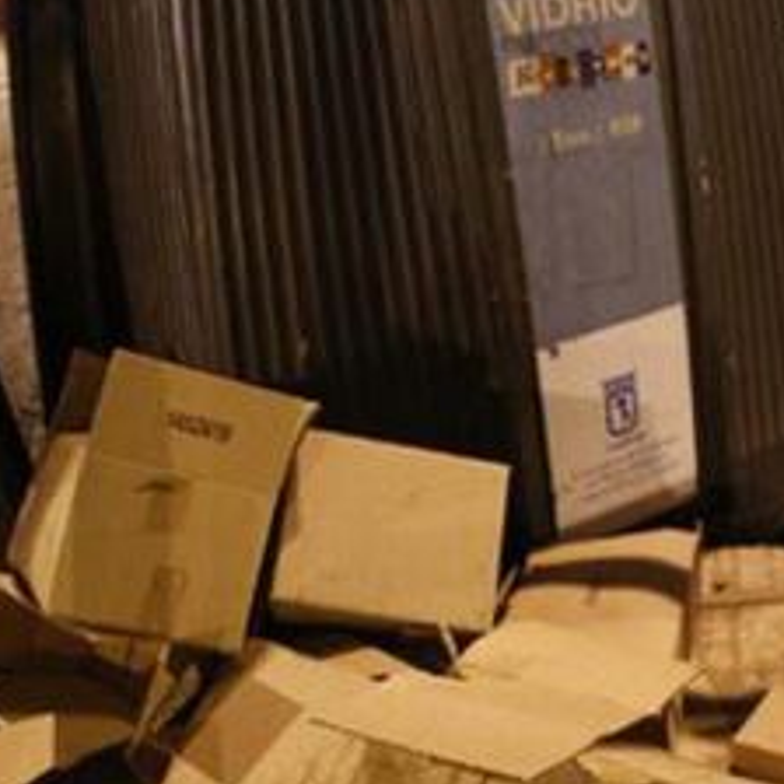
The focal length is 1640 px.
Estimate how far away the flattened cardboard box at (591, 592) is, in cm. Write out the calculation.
Edges: (508, 594), (696, 593)
Real span: about 34.1 cm
Span in pixels = sqrt((696 - 508)^2 + (594 - 593)^2) = 188 px
Depth = focal length * real span / span in pixels = 1640 * 34.1 / 188 = 297.5 cm
